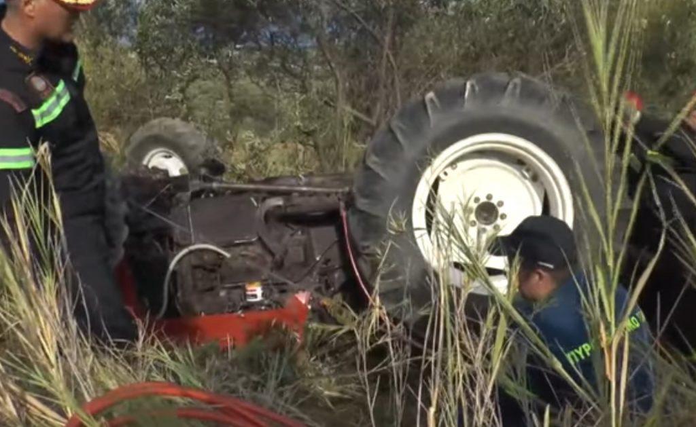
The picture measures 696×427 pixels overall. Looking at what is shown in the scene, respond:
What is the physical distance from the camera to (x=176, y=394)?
2492mm

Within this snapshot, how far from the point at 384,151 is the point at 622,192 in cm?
271

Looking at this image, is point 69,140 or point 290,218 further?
point 290,218

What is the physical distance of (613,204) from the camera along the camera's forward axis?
6.87ft

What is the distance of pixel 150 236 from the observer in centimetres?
499

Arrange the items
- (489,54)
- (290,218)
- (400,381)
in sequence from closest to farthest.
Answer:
(400,381), (290,218), (489,54)

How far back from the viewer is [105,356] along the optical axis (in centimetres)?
329

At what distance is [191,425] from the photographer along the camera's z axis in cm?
250

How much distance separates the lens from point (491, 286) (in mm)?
2229

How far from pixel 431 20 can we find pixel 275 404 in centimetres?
486

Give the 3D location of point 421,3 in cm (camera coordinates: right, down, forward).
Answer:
(47, -134, 775)

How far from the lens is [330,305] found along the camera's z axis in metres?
4.74

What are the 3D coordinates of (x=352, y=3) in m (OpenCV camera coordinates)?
(0.03, -1.33, 7.72)

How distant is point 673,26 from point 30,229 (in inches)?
187

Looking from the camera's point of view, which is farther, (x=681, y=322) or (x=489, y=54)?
(x=489, y=54)

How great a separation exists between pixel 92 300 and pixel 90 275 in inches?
4.3

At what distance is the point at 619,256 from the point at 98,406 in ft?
3.66

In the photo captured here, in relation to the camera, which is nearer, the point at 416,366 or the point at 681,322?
the point at 416,366

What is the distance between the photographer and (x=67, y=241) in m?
3.92

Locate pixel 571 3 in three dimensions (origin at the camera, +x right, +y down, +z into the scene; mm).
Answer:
(416, -391, 2262)

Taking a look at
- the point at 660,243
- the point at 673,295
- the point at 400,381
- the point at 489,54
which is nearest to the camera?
the point at 660,243

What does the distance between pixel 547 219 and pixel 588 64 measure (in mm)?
1583

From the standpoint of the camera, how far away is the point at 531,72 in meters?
6.89
